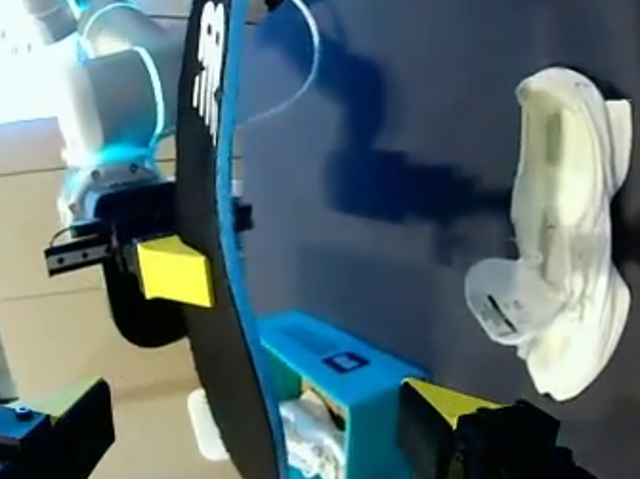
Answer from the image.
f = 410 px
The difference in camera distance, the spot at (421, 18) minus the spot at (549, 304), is 8 inches.
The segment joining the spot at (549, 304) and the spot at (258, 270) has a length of 31 inches.
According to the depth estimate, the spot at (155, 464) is 80 inches from the camera.
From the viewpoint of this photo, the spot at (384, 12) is 20 inches away.
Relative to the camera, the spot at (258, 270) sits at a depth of 39 inches.
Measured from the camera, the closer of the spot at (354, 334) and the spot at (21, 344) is the spot at (354, 334).
